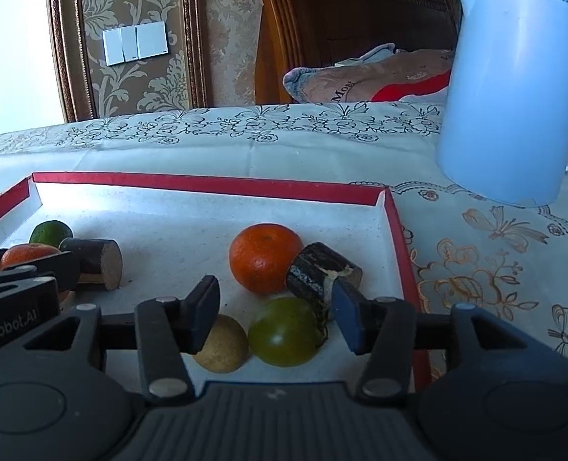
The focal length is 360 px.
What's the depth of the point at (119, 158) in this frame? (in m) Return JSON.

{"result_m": 0.384}

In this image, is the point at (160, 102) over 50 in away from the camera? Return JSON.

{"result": false}

